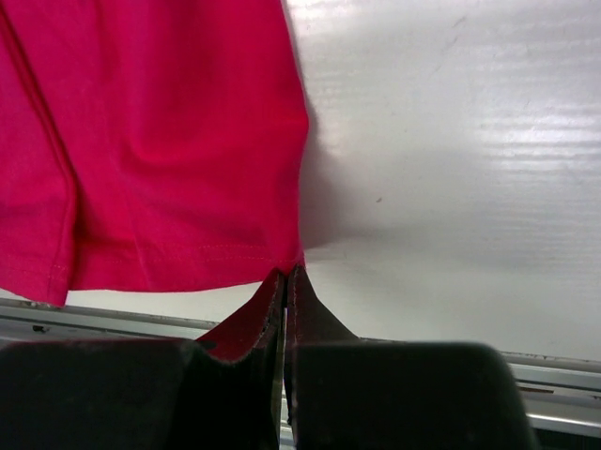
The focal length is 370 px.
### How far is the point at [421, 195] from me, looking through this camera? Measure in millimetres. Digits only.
149

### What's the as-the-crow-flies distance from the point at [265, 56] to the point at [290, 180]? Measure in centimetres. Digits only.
4.9

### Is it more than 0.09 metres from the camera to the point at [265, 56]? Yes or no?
yes

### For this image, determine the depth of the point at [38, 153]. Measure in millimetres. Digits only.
187

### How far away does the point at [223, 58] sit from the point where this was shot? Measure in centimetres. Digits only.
14.3

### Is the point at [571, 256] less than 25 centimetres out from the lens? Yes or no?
yes

